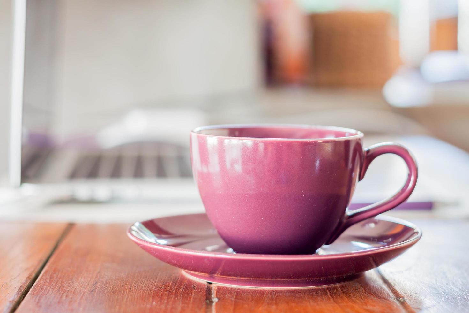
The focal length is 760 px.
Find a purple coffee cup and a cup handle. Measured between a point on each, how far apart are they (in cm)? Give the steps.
Purple coffee cup: pixel (286, 184), depth ≈ 36.4 cm
Cup handle: pixel (388, 201), depth ≈ 39.6 cm
Difference in the image plane ≈ 5.6 cm
Depth difference = 39.6 - 36.4 = 3.2 cm
Straight-line distance = √(difference in the image plane² + depth difference²) = √(5.6² + 3.2²) = 6.4 cm
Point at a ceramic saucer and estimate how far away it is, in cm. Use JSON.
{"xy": [273, 270], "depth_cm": 34.7}
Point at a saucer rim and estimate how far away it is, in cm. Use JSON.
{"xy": [284, 257], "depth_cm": 34.2}
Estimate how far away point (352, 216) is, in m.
0.402
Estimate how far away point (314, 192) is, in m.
0.368
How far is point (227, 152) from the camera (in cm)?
37.0
